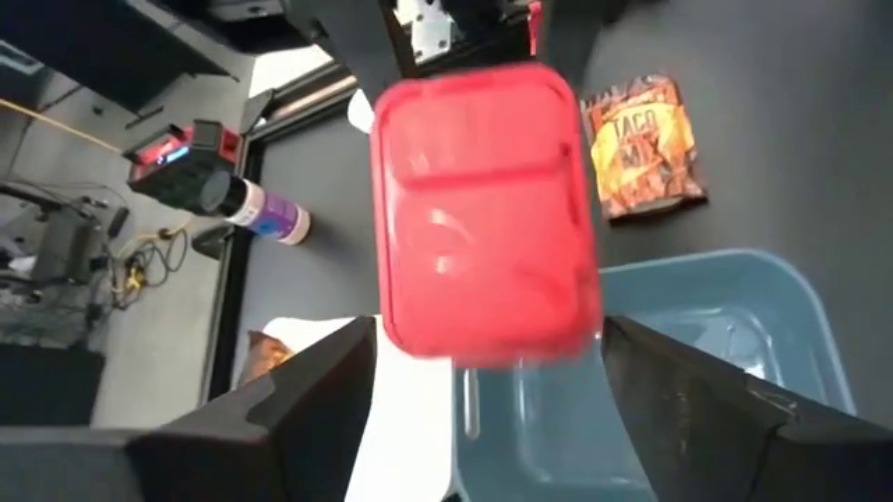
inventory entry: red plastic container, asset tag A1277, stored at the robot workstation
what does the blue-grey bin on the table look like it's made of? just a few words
smooth, shiny plastic
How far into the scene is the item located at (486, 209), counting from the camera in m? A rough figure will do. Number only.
0.10
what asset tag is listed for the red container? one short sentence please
the red container's asset tag is A1277.
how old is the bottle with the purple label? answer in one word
unknown
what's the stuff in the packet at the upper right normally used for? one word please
seasoning
